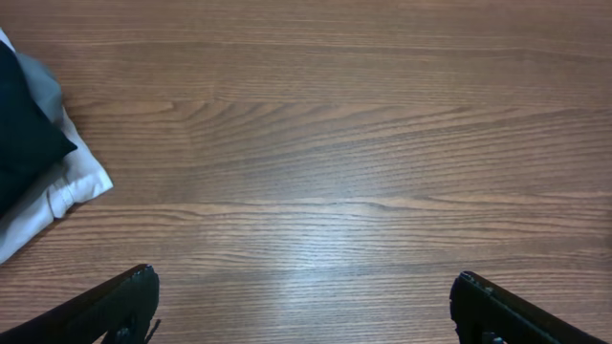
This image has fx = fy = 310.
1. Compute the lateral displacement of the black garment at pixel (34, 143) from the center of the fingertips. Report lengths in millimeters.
I'd say 202 mm to the left.
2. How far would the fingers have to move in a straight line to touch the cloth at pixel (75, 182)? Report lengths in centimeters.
Around 29.0 cm, I'd say.
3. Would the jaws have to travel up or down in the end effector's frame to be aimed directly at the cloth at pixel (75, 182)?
Move down.
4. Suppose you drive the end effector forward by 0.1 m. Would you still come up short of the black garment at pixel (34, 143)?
yes
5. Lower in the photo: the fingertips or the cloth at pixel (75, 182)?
In the photo, the fingertips appear lower than the cloth at pixel (75, 182).
